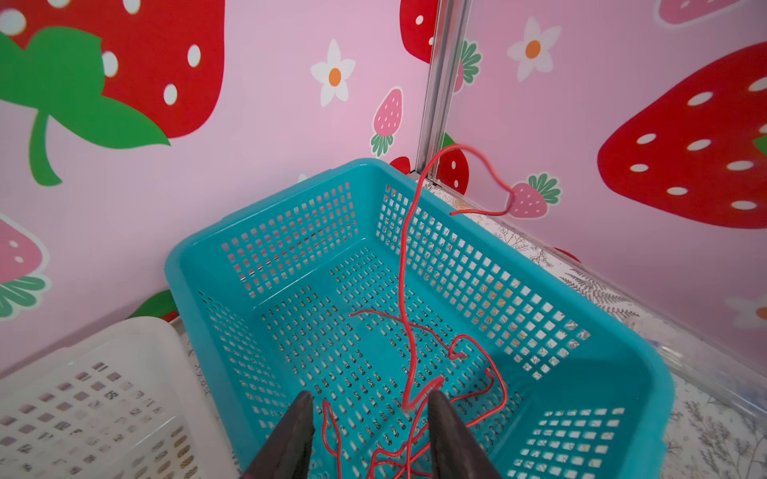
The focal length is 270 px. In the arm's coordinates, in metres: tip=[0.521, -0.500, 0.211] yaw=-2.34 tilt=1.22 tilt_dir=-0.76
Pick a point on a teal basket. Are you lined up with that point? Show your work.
Teal basket: pixel (270, 278)
Where the gripper would land if it went straight down: (371, 474)
Gap right in the picture ≈ -0.122 m
Gap up in the picture ≈ 0.175 m
Picture right, in the arm's axes = (cos(yaw), sin(yaw)) = (cos(-2.34), sin(-2.34)) = (-0.696, -0.718)
Picture up, in the arm's axes = (-sin(yaw), cos(yaw)) = (0.718, -0.696)
Move = gap right · picture right + gap up · picture up = -0.122 · (-0.696, -0.718) + 0.175 · (0.718, -0.696) = (0.211, -0.034) m
Target = tip + move = (0.521, -0.500) + (0.211, -0.034) = (0.732, -0.534) m
Length of the move = √(0.211² + (-0.034)²) = 0.214 m
Lined up (within 0.02 m)? 0.214 ≥ 0.02, so no
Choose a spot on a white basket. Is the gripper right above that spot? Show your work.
White basket: pixel (105, 411)
Where the gripper would land if it went straight down: (371, 474)
Gap right in the picture ≈ -0.214 m
Gap up in the picture ≈ 0.035 m
Picture right, in the arm's axes = (cos(yaw), sin(yaw)) = (cos(-2.34), sin(-2.34)) = (-0.696, -0.718)
Picture up, in the arm's axes = (-sin(yaw), cos(yaw)) = (0.718, -0.696)
Move = gap right · picture right + gap up · picture up = -0.214 · (-0.696, -0.718) + 0.035 · (0.718, -0.696) = (0.174, 0.129) m
Target = tip + move = (0.521, -0.500) + (0.174, 0.129) = (0.695, -0.371) m
Length of the move = √(0.174² + 0.129²) = 0.217 m
Lined up (within 0.02 m)? 0.217 ≥ 0.02, so no
